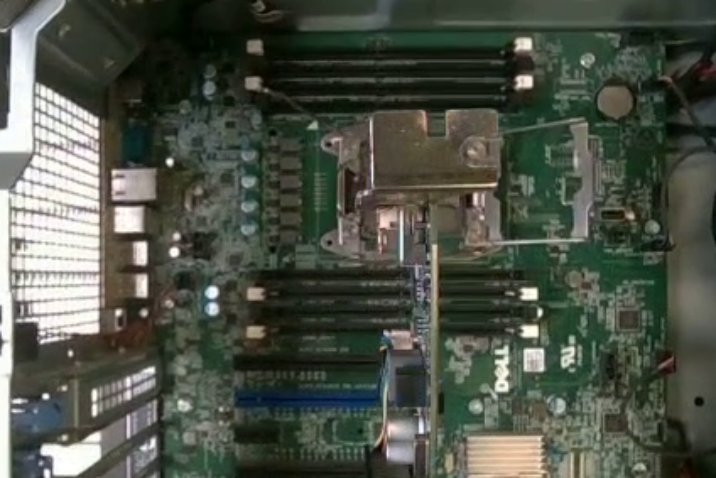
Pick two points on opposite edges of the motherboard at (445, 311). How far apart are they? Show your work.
Actual size ≈ 29.3 cm
Edge pixels: (140, 314), (663, 309)
Size in pixels = sqrt((663 - 140)^2 + (314 - 309)^2) = 523 px
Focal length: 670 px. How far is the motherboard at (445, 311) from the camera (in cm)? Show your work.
Depth = focal length * actual size / size in pixels = 670 * 29.3 / 523 = 37.5 cm
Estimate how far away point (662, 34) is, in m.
0.372
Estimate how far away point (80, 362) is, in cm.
30.3
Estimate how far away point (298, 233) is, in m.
0.375
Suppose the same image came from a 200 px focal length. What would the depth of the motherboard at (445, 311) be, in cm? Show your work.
Depth = focal length * actual size / size in pixels = 200 * 29.3 / 523 = 11.2 cm
